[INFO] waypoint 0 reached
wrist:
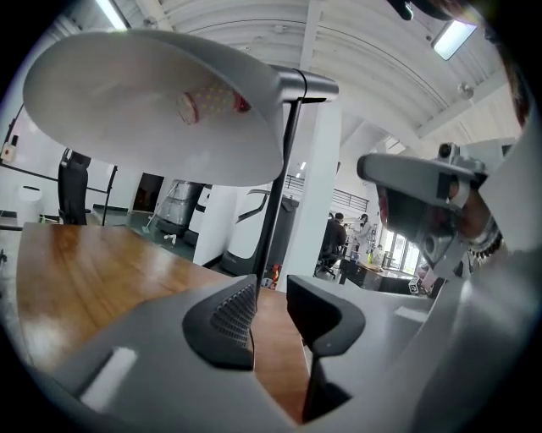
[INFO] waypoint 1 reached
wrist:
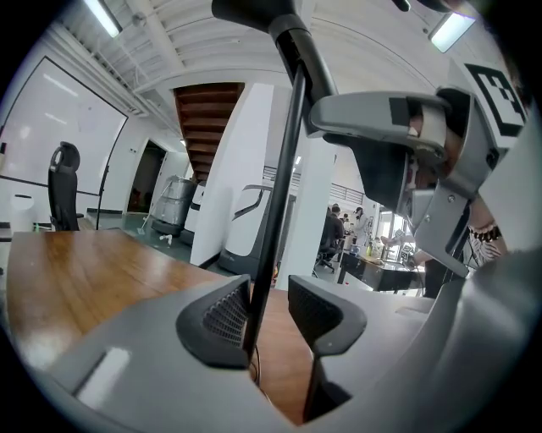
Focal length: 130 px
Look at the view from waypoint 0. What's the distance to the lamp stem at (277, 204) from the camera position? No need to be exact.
Around 0.1 metres.

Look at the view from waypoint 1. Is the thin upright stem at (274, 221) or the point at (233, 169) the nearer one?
The thin upright stem at (274, 221), by the look of it.

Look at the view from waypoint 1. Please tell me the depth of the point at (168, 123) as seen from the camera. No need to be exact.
Maybe 2.2 metres.

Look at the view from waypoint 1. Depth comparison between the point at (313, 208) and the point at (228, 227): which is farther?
The point at (228, 227) is deeper.

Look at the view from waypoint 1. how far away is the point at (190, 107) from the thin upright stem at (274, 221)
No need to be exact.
roughly 2.9 metres

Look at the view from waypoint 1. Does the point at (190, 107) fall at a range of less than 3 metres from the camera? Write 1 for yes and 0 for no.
1

